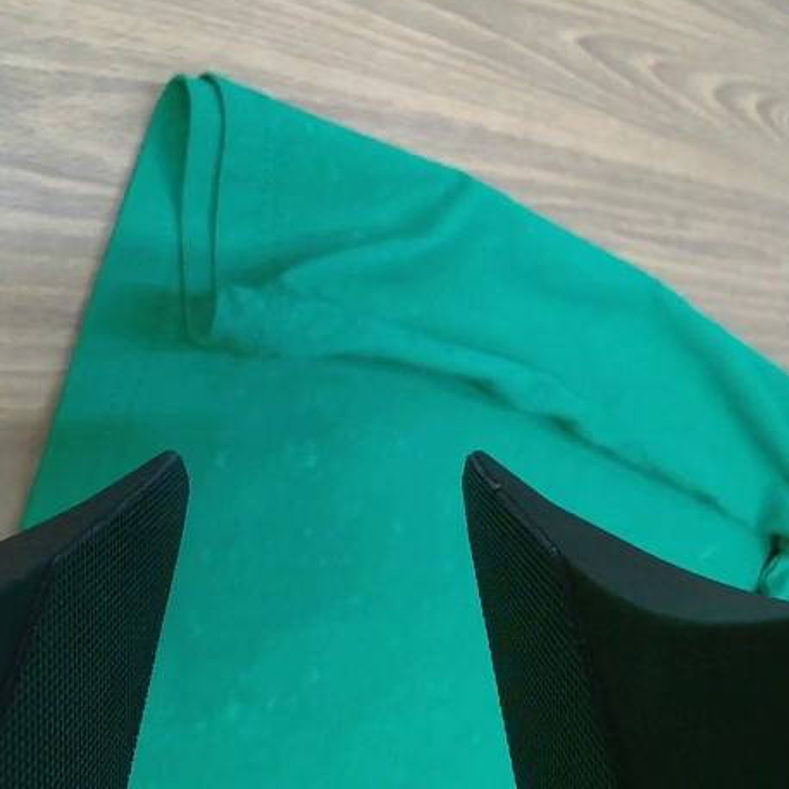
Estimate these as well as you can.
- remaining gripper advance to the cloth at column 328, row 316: 0.07 meters.
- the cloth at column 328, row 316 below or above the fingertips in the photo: Above.
